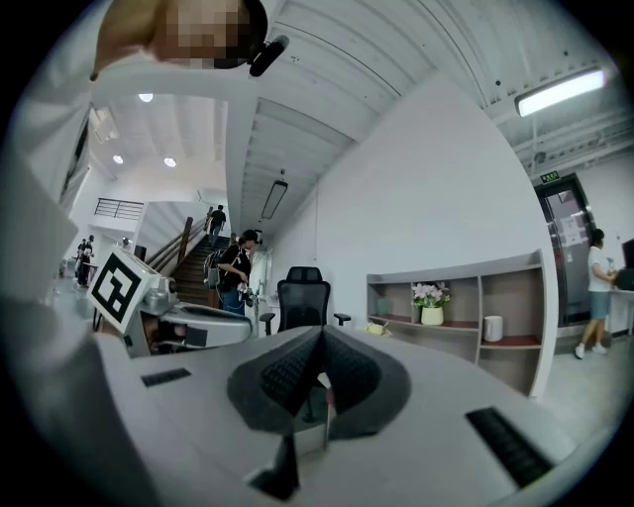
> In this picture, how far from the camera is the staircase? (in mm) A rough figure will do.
3325 millimetres
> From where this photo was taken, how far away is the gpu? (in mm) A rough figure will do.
I'd need a view that shows the gpu, and this one doesn't.
